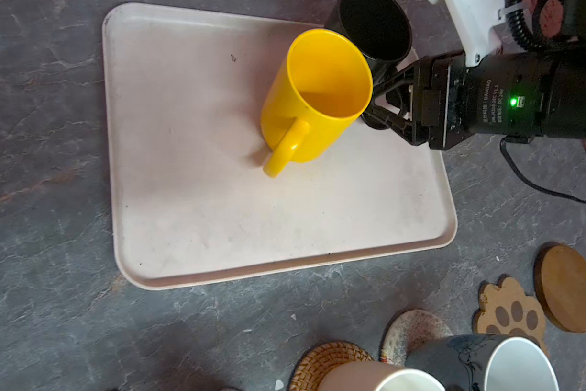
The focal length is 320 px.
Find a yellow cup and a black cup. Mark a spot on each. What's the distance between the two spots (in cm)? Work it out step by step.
Yellow cup: pixel (320, 92), depth ≈ 34.2 cm
Black cup: pixel (368, 18), depth ≈ 33.5 cm
Gap across the image ≈ 8.5 cm
Depth gap = 34.2 - 33.5 = 0.7 cm
Total distance = √(gap across the image² + depth gap²) = √(8.5² + 0.7²) = 8.5 cm
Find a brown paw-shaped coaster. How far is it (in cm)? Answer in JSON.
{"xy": [512, 314], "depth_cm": 40.2}
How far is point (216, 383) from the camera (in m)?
0.29
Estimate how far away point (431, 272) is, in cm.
38.7
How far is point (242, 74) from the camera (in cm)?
36.0
